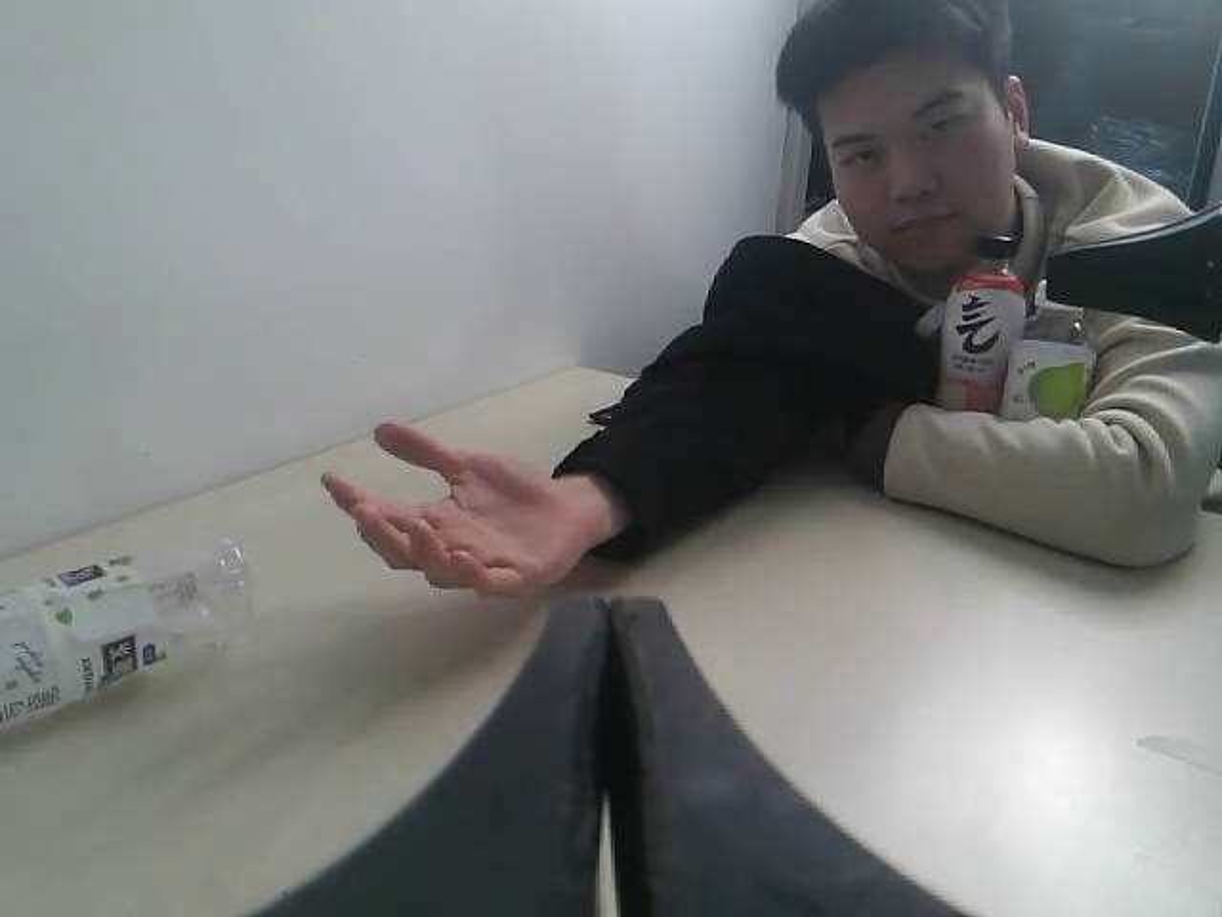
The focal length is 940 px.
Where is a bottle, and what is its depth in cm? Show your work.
Location: (90, 625)
Edges: (93, 564), (133, 671)
Span in pixels = √((133 - 93)² + (671 - 564)²) = 114 px
True span ≈ 6.0 cm
Depth = focal length × true span / span in pixels = 940 × 6.0 / 114 = 49.5 cm
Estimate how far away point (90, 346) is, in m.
0.647
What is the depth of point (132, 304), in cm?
66.3
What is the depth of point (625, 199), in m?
1.105
